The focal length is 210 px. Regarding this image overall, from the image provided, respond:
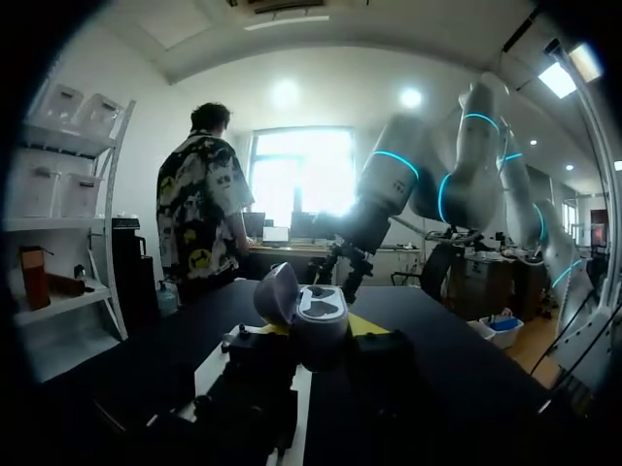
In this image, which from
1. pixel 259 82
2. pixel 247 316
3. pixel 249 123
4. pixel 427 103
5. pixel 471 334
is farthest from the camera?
pixel 249 123

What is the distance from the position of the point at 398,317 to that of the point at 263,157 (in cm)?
300.5

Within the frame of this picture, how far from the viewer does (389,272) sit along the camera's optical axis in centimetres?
239.0

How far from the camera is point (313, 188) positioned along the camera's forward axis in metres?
2.777

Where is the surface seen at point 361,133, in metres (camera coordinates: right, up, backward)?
(0.588, 1.499, -2.635)

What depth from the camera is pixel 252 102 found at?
2.013 m

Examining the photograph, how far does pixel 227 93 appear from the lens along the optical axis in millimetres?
1752

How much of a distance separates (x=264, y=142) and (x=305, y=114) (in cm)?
84.7

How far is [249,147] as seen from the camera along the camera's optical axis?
284.9cm

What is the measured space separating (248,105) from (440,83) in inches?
89.23

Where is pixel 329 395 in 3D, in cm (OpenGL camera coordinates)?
(1.2, -19.2, -19.3)

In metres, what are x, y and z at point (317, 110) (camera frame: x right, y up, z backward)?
(-0.037, 1.647, -2.279)

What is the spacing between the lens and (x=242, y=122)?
8.127 ft

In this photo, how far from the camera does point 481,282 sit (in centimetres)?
127.9

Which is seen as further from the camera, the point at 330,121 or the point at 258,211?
the point at 258,211

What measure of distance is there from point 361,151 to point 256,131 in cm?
164.0

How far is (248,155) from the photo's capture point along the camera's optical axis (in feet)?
9.355

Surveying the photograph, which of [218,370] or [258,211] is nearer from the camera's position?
[218,370]

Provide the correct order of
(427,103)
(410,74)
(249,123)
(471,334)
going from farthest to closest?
(249,123), (427,103), (410,74), (471,334)

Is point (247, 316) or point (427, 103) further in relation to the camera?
point (427, 103)

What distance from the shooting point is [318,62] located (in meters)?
1.405

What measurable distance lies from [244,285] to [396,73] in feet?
7.252

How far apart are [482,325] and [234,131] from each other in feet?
12.502
